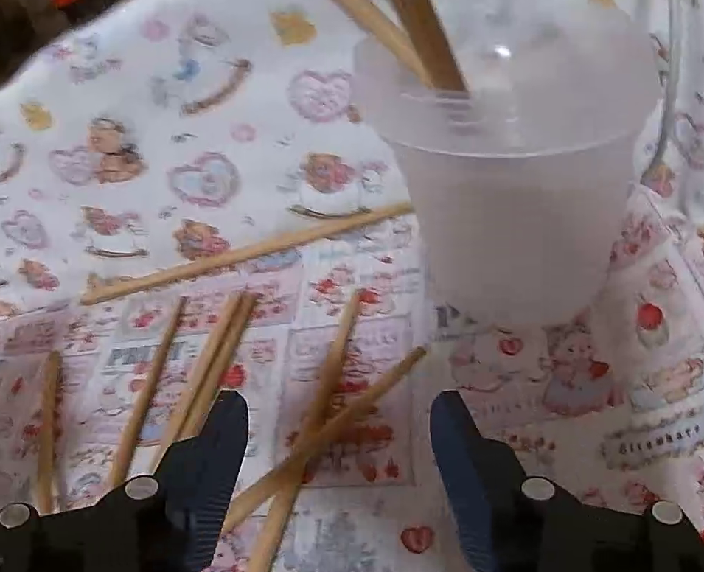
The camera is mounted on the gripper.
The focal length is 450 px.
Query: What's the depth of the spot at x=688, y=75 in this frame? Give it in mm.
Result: 156
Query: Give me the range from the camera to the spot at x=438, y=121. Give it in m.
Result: 0.104
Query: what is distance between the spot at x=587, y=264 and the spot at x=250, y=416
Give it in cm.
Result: 14.3
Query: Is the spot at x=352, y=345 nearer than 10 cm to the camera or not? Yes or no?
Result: No
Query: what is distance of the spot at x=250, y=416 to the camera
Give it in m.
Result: 0.177
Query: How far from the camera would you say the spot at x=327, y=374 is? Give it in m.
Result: 0.181
